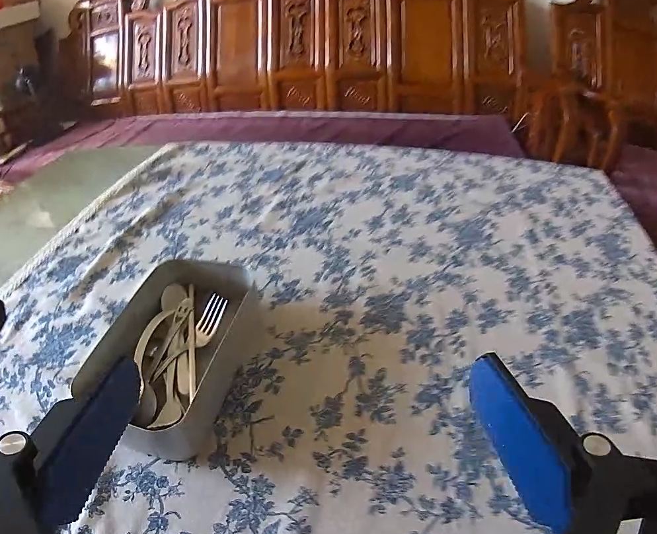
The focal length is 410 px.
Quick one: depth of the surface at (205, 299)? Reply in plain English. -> I'd say 455 mm.
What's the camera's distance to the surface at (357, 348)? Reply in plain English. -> About 402 mm.
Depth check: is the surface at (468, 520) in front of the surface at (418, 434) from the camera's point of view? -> Yes.
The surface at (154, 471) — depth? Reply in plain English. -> Its depth is about 293 mm.
